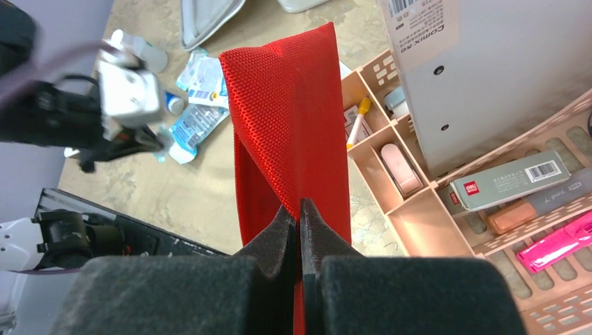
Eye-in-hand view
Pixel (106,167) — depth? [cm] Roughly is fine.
64 centimetres or so.
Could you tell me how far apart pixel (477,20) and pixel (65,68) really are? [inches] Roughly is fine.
33 inches
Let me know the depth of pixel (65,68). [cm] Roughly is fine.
About 69 centimetres.
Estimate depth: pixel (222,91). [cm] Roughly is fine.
Estimated at 52 centimetres.
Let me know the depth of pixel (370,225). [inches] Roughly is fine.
Looks like 16 inches.
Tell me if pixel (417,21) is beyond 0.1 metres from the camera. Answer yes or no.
yes
